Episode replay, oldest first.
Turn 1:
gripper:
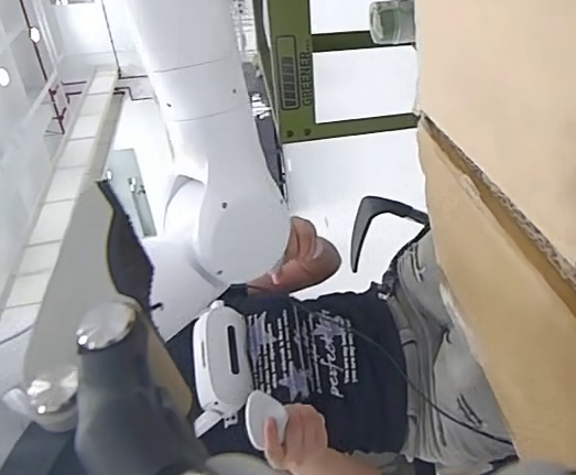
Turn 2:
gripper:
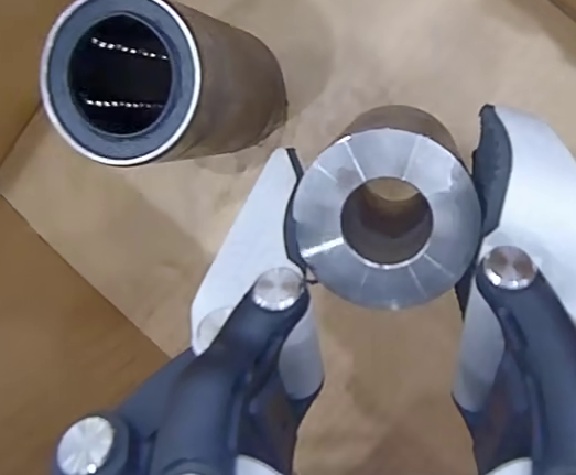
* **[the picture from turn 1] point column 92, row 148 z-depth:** 265.3 inches
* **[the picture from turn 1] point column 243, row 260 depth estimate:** 21.2 inches
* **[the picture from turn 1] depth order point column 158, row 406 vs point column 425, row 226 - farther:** Point column 425, row 226
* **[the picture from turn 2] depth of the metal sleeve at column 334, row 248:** 4.1 inches
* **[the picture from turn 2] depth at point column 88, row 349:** 9.1 inches
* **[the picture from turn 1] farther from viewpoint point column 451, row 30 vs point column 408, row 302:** Point column 408, row 302
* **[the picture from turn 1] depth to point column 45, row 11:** 266.7 inches
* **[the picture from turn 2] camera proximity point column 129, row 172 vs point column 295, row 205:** Point column 295, row 205
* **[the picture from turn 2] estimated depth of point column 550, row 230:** 3.0 inches
